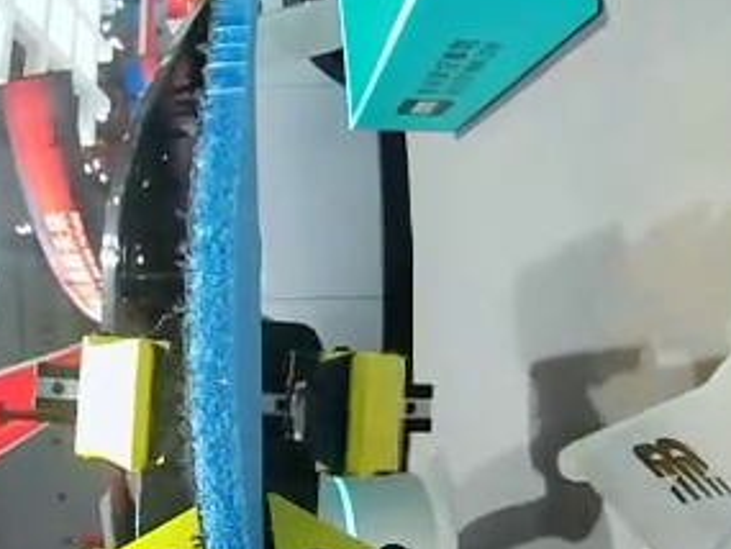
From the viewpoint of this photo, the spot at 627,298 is 0.4 m away.
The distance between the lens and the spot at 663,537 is 0.1 m.
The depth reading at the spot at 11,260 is 4.5 m.
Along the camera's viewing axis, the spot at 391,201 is 2.7 m out.
